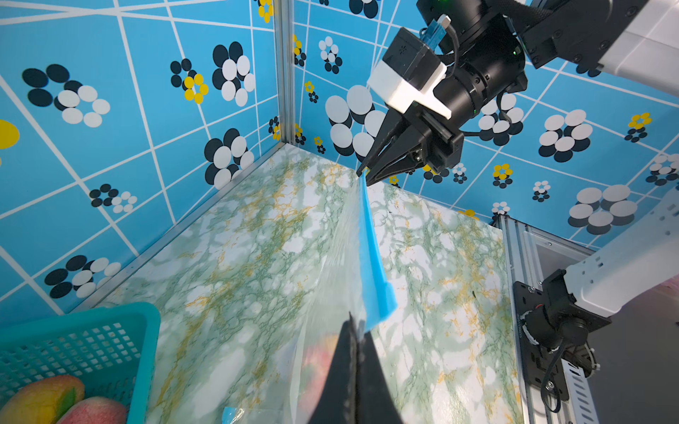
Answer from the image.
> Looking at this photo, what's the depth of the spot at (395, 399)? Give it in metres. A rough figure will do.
Approximately 0.37 m.
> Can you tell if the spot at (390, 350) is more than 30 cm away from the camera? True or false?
true
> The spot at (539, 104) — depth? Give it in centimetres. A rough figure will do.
Around 53 cm.
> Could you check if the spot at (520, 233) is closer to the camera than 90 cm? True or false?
true
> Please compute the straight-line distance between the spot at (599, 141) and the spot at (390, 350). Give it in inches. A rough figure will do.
Roughly 25 in.
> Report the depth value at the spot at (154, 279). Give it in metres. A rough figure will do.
0.43 m.
